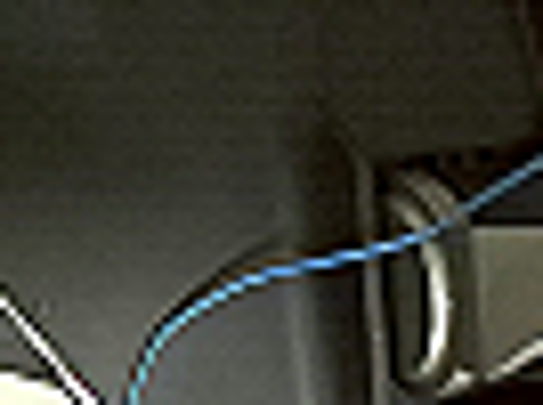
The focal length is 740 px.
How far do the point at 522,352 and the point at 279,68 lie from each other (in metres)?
0.211

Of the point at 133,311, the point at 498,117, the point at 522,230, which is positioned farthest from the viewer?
the point at 498,117

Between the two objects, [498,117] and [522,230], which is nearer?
[522,230]

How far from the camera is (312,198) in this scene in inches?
16.87

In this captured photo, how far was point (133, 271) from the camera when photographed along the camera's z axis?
0.409m

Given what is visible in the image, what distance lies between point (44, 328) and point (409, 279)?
0.642 feet

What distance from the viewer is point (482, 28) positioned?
1.740 feet

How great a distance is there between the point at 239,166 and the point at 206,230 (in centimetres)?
4.2

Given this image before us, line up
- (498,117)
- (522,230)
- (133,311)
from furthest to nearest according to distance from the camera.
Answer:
(498,117) > (133,311) > (522,230)

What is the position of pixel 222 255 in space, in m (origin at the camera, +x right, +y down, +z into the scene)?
(-0.027, 0.030, 0.418)

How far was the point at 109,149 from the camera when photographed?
1.359ft

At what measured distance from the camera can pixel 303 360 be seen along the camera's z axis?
0.416 metres

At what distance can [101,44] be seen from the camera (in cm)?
41.8

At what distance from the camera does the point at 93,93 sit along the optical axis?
41.5cm

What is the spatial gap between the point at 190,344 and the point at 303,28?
19.9cm

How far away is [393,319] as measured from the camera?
0.401 meters

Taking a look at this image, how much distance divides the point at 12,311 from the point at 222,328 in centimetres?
11.2

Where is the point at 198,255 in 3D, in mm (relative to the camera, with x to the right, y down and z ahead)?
(-41, 30, 416)

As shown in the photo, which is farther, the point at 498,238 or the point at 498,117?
the point at 498,117

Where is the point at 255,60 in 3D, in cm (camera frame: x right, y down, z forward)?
(-0.9, -8.5, 43.7)

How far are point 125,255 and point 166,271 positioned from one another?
24mm

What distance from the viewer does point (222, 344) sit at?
0.412 metres
